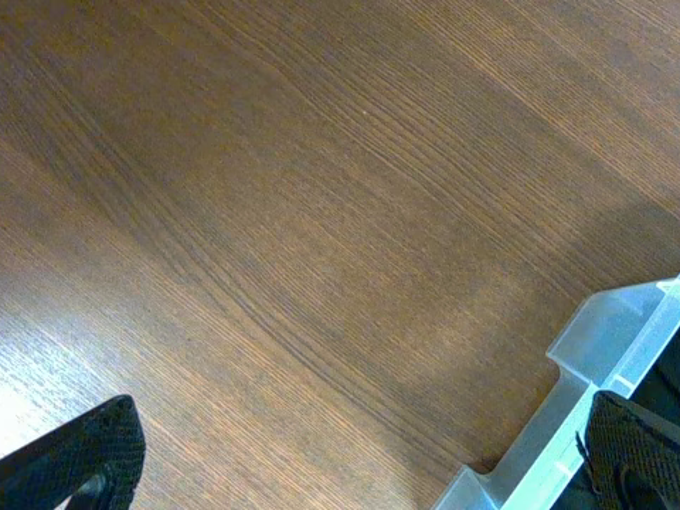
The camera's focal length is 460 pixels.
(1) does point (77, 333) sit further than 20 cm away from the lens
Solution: Yes.
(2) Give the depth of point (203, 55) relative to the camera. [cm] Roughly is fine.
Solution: 38
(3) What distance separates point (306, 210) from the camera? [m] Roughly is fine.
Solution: 0.36
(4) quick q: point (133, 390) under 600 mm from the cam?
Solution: Yes.
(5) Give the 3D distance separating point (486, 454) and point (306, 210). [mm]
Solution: 231
